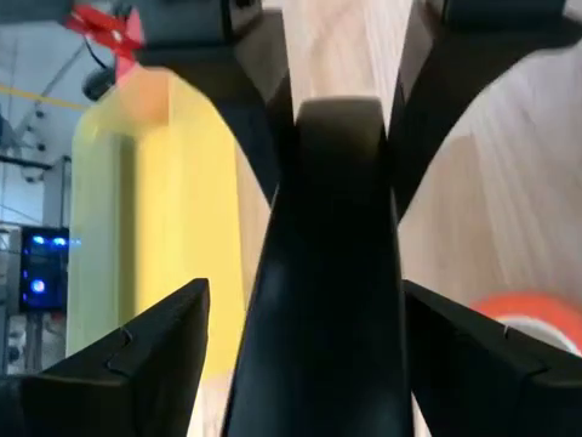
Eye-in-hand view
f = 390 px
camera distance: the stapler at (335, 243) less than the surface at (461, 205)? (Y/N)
Y
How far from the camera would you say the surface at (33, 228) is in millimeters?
2044
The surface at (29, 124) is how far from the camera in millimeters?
3178
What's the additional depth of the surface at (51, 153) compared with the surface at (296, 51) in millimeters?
2614
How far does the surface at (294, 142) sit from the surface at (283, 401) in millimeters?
73
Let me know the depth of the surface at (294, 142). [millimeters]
119
